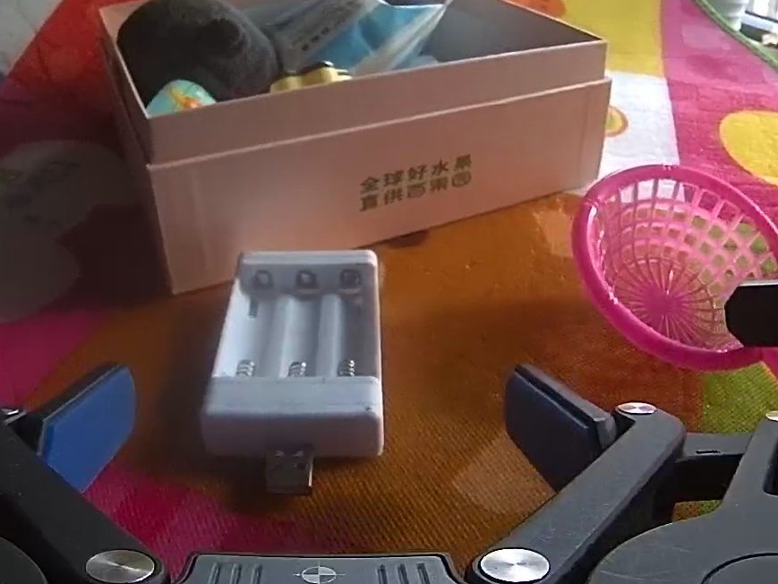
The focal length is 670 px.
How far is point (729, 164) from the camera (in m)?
0.314
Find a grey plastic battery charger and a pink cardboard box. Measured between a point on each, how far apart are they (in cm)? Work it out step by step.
Grey plastic battery charger: pixel (300, 349), depth ≈ 20.3 cm
Pink cardboard box: pixel (375, 173), depth ≈ 24.7 cm
Gap across the image ≈ 6.2 cm
Depth gap = 24.7 − 20.3 = 4.4 cm
Total distance = √(gap across the image² + depth gap²) = √(6.2² + 4.4²) = 7.6 cm
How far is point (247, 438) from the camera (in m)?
0.171
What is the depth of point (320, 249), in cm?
25.3
